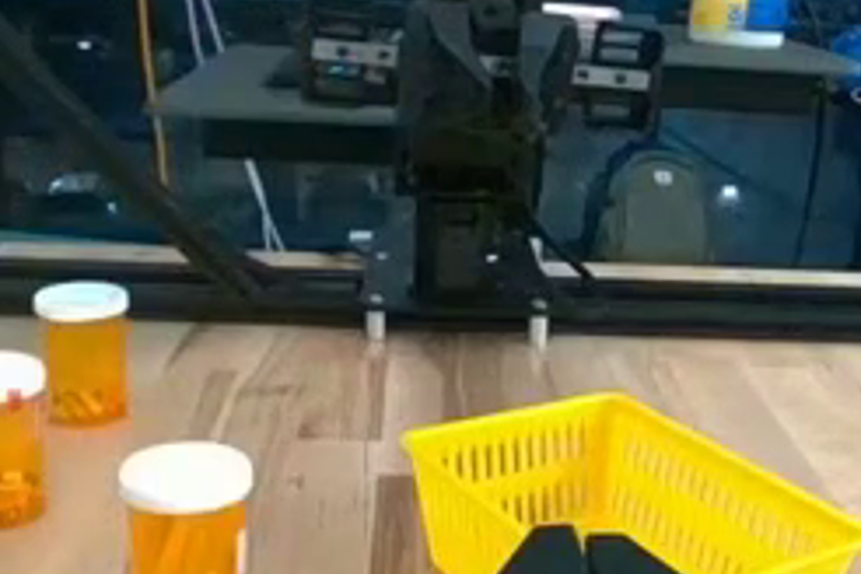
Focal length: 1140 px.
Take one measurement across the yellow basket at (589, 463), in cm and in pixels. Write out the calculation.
Actual size ≈ 16.4 cm
Edges: (418, 474), (860, 550)
Size in the image = √((860 - 418)² + (550 - 474)²) = 448 px
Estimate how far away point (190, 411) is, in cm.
60.8
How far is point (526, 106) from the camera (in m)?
0.564
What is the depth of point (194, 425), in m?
0.594
